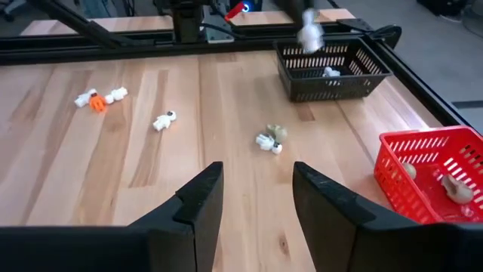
Is the black basket seen at (346,55) within reach for the gripper fingertips if they can only go 20 centimeters in a straight line? Return a boolean. -> false
which way does the red basket seen at (443,150) move in the image to get to the black basket seen at (346,55), up or down? -> up
Going by the photo, to move the black basket seen at (346,55) to where the red basket seen at (443,150) is, would you go right or left? -> right
The black basket seen at (346,55) stays put; to reach it, must the red basket seen at (443,150) move farther from the camera or closer to it? -> farther
